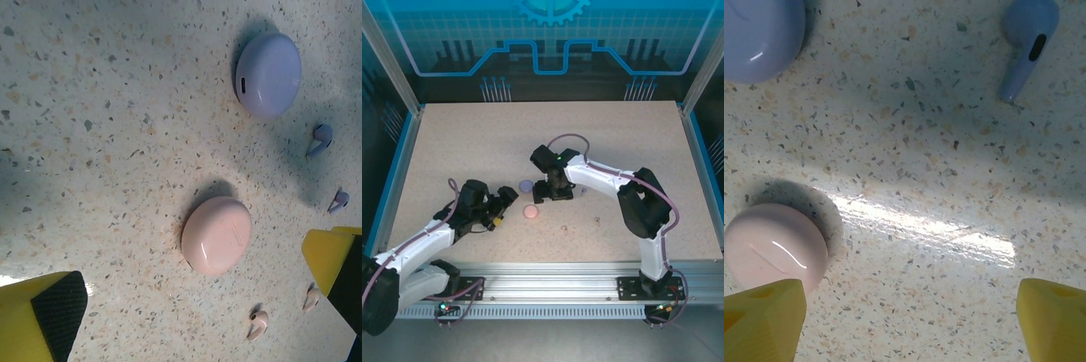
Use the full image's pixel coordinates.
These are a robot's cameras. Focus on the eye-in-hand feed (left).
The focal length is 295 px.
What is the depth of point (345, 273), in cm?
14.6
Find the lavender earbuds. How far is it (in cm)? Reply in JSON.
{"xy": [321, 139], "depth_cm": 25.5}
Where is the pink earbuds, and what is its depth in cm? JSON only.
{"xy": [259, 324], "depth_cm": 26.3}
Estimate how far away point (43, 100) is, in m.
0.10
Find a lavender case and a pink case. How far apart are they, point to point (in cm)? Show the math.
Lavender case: pixel (268, 73), depth ≈ 16.0 cm
Pink case: pixel (216, 234), depth ≈ 16.7 cm
Offset in the image plane ≈ 9.4 cm
Depth offset = 16.7 - 16.0 = 0.7 cm
Total distance = √(offset in the image plane² + depth offset²) = √(9.4² + 0.7²) = 9.4 cm
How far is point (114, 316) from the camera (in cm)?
15.4
